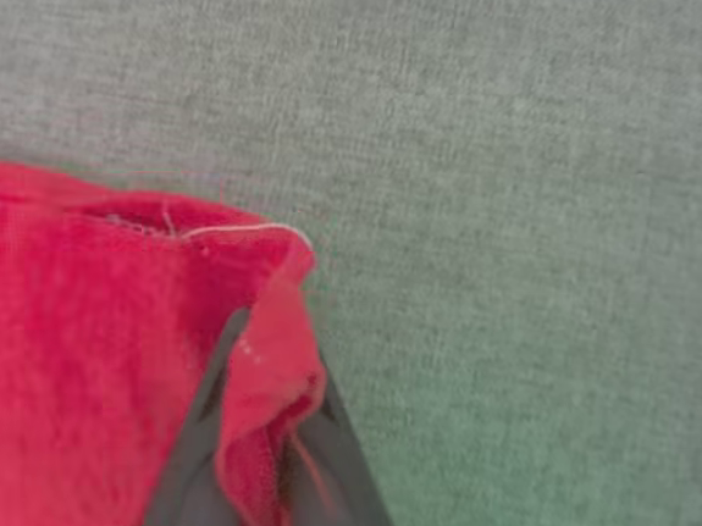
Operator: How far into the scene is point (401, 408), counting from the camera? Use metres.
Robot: Around 0.119 metres.
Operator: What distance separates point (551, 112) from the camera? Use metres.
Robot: Around 0.126 metres.
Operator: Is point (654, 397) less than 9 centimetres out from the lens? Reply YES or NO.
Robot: NO.
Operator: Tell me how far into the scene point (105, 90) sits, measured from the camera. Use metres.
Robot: Around 0.117 metres.
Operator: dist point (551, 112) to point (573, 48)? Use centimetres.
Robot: Around 1.5 centimetres.
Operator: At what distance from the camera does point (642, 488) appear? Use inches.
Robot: Around 4.9 inches.
